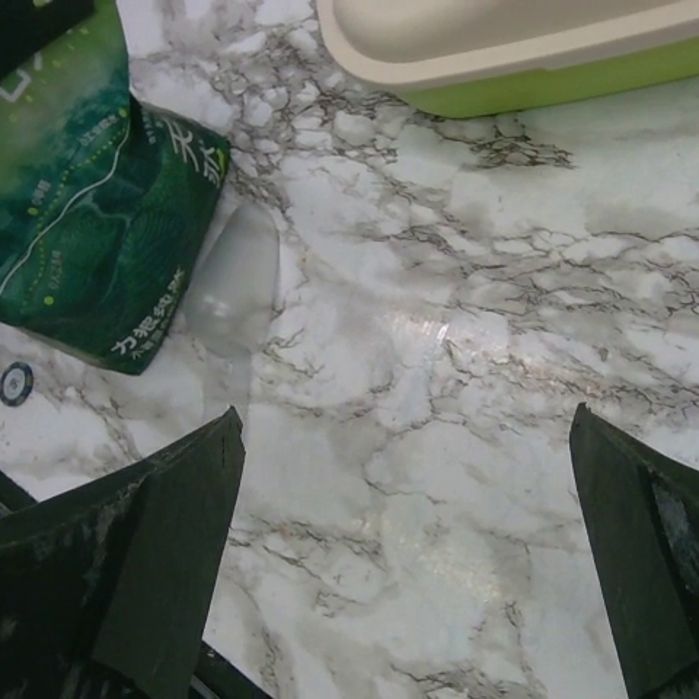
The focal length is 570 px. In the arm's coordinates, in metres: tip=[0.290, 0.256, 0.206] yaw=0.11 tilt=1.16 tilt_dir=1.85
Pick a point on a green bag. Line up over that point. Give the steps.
Green bag: at (91, 190)
Where the gripper would land: (541, 467)
Error right in the picture ≈ -0.241 m
Error up in the picture ≈ 0.166 m
Picture right, in the arm's axes = (cos(yaw), sin(yaw)) = (cos(0.11), sin(0.11)) = (0.994, 0.110)
Picture up, in the arm's axes = (-sin(yaw), cos(yaw)) = (-0.110, 0.994)
Move = error right × picture right + error up × picture up = -0.241 × (0.994, 0.110) + 0.166 × (-0.110, 0.994) = (-0.258, 0.138) m
Target = tip + move = (0.290, 0.256) + (-0.258, 0.138) = (0.032, 0.394) m
Length of the move = √((-0.258)² + 0.138²) = 0.293 m
Lined up already (within 0.02 m)? 0.293 ≥ 0.02, so no
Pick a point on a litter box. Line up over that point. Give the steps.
Litter box: at (456, 57)
Where the gripper would land: (541, 467)
Error right in the picture ≈ -0.015 m
Error up in the picture ≈ 0.204 m
Picture right, in the arm's axes = (cos(yaw), sin(yaw)) = (cos(0.11), sin(0.11)) = (0.994, 0.110)
Picture up, in the arm's axes = (-sin(yaw), cos(yaw)) = (-0.110, 0.994)
Move = error right × picture right + error up × picture up = -0.015 × (0.994, 0.110) + 0.204 × (-0.110, 0.994) = (-0.037, 0.201) m
Target = tip + move = (0.290, 0.256) + (-0.037, 0.201) = (0.253, 0.457) m
Length of the move = √((-0.037)² + 0.201²) = 0.204 m
Lined up already (within 0.02 m)? 0.204 ≥ 0.02, so no
